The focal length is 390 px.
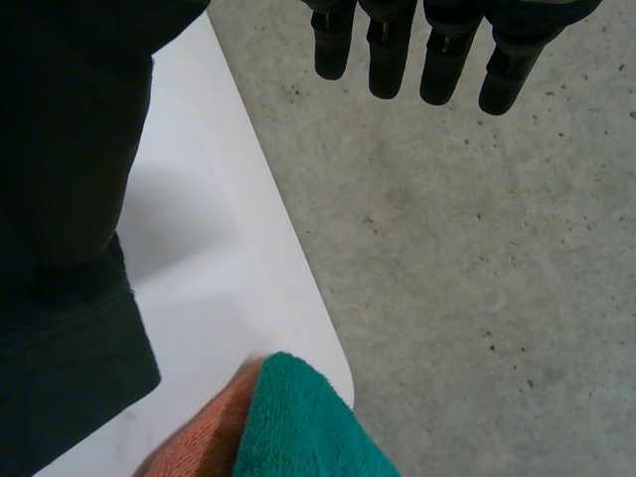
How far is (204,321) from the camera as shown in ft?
0.980

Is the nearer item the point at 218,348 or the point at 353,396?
the point at 218,348

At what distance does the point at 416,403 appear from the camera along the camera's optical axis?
1.961ft

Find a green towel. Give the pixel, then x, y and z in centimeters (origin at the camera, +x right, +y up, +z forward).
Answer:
(299, 418), at (-0.9, -10.7, 22.8)

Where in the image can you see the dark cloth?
(60, 389)

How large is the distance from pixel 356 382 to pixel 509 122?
0.431m

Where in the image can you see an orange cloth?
[200, 437]

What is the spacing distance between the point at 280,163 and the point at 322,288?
0.642 ft

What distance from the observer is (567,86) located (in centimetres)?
46.4

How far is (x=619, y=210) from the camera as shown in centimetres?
48.0

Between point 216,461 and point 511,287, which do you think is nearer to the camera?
point 216,461

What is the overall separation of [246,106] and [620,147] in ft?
1.573

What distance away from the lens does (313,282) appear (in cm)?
58.3

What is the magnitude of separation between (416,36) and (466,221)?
0.245m

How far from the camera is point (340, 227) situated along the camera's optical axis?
0.565m

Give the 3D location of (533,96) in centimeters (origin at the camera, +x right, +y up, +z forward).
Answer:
(26.7, 16.9, 47.5)

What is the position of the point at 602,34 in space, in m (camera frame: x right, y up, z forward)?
(0.330, 0.231, 0.445)

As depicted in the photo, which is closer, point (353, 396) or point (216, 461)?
point (216, 461)

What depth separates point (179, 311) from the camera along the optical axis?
0.277m

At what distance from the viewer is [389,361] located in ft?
1.944
